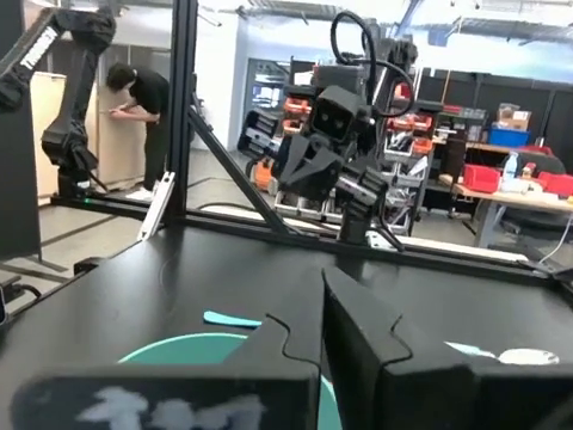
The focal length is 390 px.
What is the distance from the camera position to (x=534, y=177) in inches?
100.02

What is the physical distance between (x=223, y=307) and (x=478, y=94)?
4.28 meters

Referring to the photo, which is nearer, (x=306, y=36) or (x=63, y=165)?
(x=63, y=165)

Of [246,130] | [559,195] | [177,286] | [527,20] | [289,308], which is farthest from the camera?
[527,20]

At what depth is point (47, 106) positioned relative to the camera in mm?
2662

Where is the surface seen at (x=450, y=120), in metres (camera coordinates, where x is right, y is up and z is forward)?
(1.047, 0.606, 2.474)

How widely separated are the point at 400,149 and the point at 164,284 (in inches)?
75.26

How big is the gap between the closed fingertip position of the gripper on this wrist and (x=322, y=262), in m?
0.57

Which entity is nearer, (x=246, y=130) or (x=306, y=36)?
(x=246, y=130)

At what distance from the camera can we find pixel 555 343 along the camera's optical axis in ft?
1.64

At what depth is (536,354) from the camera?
1.457ft

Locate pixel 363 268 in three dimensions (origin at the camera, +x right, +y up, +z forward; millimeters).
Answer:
(133, -92, 670)

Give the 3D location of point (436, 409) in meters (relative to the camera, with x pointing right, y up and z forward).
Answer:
(0.016, -0.021, 0.041)

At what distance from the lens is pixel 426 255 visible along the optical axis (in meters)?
0.74

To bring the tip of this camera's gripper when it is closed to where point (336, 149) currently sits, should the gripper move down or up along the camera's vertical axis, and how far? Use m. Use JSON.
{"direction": "up", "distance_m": 0.095}

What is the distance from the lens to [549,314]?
0.58 m

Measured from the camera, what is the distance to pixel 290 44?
4.61 metres

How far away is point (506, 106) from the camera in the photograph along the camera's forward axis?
383.0 cm

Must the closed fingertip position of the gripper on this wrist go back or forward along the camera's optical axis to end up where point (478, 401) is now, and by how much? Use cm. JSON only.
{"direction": "back", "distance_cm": 7.4}

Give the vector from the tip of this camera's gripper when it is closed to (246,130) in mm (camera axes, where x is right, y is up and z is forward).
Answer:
(-57, 120, 353)

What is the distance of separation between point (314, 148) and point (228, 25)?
4717 mm

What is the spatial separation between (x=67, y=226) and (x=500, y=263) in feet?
9.58

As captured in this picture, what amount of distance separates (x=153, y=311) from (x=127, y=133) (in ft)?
11.04

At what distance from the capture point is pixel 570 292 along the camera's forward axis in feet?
2.12

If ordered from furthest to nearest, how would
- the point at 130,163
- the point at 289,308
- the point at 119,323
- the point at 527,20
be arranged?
the point at 527,20 → the point at 130,163 → the point at 119,323 → the point at 289,308

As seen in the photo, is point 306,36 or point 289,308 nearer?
point 289,308

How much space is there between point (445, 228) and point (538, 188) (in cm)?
136.9
